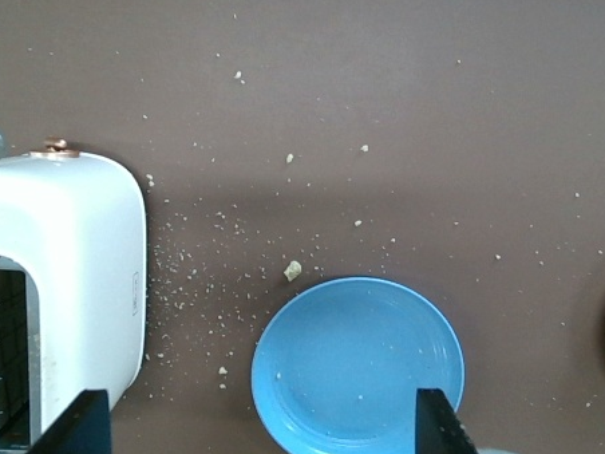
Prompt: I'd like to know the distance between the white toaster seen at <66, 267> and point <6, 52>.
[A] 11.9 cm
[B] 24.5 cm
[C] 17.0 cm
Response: B

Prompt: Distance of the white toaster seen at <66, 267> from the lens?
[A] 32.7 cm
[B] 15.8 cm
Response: A

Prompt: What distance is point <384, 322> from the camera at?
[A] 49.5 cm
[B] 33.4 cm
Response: A

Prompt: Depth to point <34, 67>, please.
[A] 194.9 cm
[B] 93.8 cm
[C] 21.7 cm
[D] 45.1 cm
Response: D

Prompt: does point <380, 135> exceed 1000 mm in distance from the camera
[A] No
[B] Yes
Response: A

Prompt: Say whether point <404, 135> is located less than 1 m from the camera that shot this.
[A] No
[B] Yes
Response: B

